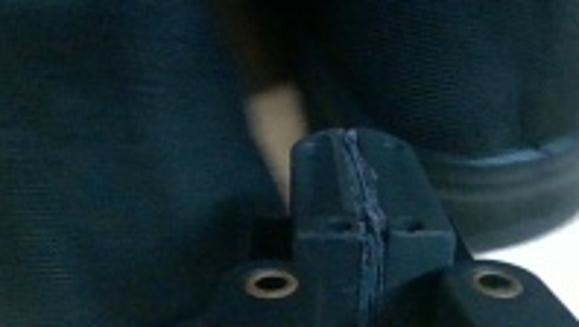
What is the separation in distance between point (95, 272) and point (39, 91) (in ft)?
0.12

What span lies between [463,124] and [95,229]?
3.57 inches

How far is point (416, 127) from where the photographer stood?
6.19 inches

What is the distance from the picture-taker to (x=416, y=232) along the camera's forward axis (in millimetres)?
81

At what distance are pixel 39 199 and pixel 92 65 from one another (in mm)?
26

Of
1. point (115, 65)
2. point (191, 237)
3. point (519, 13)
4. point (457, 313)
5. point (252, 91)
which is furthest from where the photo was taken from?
point (252, 91)

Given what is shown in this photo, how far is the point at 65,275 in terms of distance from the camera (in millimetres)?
113

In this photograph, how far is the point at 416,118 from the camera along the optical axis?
0.16 m

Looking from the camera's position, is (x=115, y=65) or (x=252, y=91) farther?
(x=252, y=91)

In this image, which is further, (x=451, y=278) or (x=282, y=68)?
(x=282, y=68)

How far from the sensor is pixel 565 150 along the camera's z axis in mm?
159

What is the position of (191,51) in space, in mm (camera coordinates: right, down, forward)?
(-16, -19, 105)

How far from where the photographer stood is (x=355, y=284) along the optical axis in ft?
0.27

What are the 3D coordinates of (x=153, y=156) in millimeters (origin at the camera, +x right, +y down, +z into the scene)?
(-23, -1, 106)

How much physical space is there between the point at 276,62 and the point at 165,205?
13.2 centimetres

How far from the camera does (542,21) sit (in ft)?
0.47

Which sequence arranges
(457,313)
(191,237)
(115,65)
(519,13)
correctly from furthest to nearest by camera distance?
(519,13), (191,237), (115,65), (457,313)

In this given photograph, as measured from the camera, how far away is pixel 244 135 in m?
0.11

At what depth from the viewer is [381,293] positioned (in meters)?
0.08

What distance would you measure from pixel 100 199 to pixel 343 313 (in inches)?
1.82

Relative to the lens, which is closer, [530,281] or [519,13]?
[530,281]

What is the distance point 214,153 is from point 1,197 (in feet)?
0.12

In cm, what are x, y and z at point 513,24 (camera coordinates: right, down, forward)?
(5.1, -3.2, 14.5)
